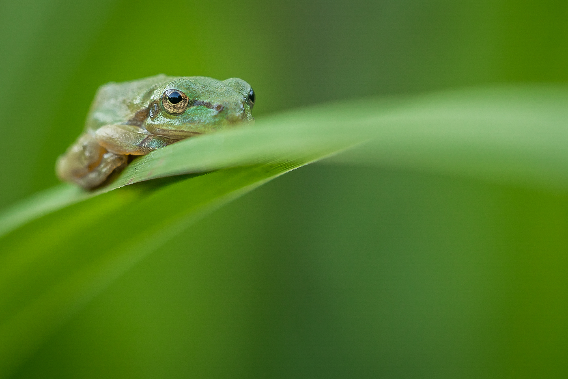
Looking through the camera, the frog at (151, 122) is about 9.0 cm away.
